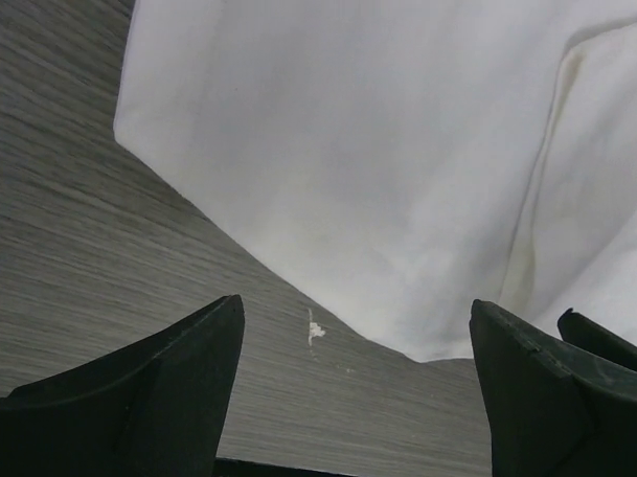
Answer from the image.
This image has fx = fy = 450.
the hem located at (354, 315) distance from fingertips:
7.4 cm.
